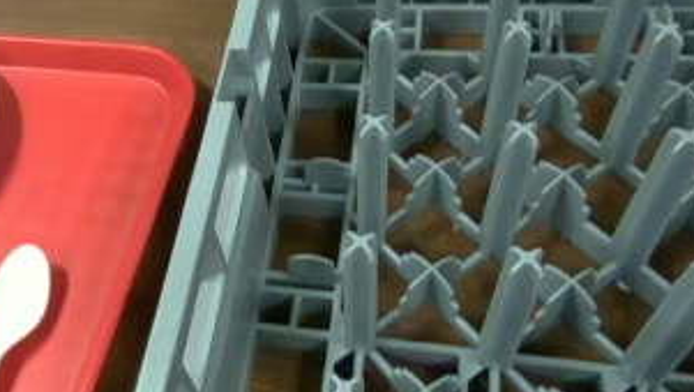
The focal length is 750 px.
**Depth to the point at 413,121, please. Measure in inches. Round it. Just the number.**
15

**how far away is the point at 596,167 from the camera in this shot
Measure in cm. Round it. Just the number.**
37

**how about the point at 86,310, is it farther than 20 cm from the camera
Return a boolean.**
true

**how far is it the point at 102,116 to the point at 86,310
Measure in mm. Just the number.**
125

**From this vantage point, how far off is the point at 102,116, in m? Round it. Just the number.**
0.41

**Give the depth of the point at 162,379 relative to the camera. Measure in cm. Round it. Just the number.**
22

